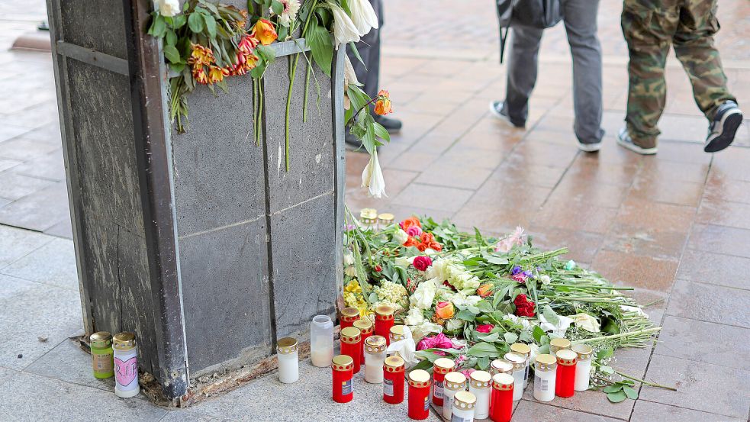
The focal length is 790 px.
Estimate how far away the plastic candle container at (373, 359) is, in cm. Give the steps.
Endpoints: (374, 335), (374, 384)
Actual size ~ 17.2 cm
Apparent size = 384 - 335 = 49 px
Depth = focal length * actual size / apparent size = 790 * 17.2 / 49 = 277.3 cm
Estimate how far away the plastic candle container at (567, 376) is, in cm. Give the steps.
Endpoints: (566, 349), (565, 398)
Actual size ~ 16.6 cm
Apparent size = sqrt((566 - 565)**2 + (398 - 349)**2) = 49 px
Depth = focal length * actual size / apparent size = 790 * 16.6 / 49 = 267.6 cm
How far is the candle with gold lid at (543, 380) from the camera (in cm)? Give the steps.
Endpoints: (545, 353), (544, 402)
Actual size ~ 16.3 cm
Apparent size = sqrt((545 - 544)**2 + (402 - 353)**2) = 49 px
Depth = focal length * actual size / apparent size = 790 * 16.3 / 49 = 262.8 cm
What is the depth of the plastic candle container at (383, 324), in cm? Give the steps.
Endpoints: (389, 305), (388, 345)
Actual size ~ 14.6 cm
Apparent size = sqrt((389 - 388)**2 + (345 - 305)**2) = 40 px
Depth = focal length * actual size / apparent size = 790 * 14.6 / 40 = 288.4 cm
